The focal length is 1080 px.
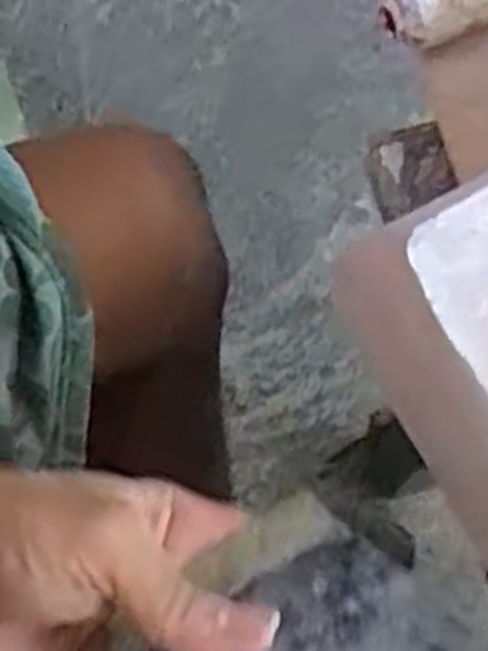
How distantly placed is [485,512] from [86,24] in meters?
1.162

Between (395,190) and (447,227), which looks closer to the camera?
(447,227)

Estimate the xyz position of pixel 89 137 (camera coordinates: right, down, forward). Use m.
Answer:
(-0.080, -0.097, 0.582)

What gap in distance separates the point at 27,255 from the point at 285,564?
211 mm

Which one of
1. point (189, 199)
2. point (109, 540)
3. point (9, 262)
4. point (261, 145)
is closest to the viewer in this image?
point (109, 540)

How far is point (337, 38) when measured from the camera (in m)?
1.371

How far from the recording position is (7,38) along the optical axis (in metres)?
1.427

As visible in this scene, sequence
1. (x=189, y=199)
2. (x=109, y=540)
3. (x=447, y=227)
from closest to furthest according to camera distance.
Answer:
(x=109, y=540) < (x=447, y=227) < (x=189, y=199)

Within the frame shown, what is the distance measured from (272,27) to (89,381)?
0.955m

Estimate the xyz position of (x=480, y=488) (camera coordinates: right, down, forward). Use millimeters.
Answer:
(84, 58, 378)

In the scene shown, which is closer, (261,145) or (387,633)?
(387,633)

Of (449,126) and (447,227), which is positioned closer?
(447,227)

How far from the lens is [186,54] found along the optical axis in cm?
141.5

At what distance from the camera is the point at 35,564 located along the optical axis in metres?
0.313

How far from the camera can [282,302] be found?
1283 mm

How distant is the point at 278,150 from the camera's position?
135.9cm

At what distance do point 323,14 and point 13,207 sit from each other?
96.5 centimetres

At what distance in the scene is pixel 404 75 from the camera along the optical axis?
132.9cm

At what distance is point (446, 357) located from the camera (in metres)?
0.345

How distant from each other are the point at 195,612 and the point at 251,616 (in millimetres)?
18

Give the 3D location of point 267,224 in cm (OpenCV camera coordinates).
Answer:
(2.9, -12.0, 131.8)

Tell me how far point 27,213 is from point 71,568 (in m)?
0.222

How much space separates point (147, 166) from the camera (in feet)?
1.895
